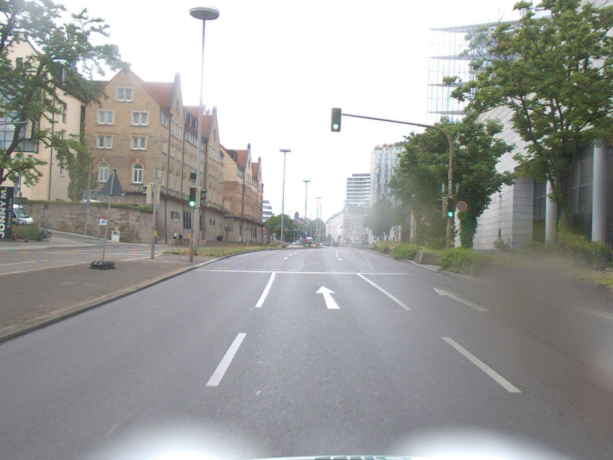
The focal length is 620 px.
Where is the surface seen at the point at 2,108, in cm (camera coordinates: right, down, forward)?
(-2209, -844, 4586)

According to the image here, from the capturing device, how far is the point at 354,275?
2074cm

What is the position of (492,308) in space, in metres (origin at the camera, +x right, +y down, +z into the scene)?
(3.76, 1.50, 12.33)

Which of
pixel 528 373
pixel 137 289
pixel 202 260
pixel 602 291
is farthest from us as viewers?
pixel 202 260

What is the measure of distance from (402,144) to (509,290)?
102ft

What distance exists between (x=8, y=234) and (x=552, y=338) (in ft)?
138

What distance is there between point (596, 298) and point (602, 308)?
0.36 metres

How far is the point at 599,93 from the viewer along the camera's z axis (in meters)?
19.1

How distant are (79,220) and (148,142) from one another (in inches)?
658

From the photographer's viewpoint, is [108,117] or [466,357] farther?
[108,117]

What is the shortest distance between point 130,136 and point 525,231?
51876 mm

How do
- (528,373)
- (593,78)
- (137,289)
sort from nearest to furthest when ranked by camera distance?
(528,373) < (137,289) < (593,78)

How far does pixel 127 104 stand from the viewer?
7789 centimetres

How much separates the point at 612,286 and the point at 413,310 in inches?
142

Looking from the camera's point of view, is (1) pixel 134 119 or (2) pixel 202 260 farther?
(1) pixel 134 119

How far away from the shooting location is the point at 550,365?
7128 mm

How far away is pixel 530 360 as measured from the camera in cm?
726

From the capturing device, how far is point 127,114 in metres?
78.0

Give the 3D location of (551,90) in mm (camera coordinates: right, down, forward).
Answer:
(7198, -3905, 17863)

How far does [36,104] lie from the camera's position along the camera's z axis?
46568 millimetres

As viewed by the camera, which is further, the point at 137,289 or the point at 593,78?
the point at 593,78

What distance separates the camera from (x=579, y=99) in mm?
19543

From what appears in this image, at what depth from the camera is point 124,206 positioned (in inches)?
2642
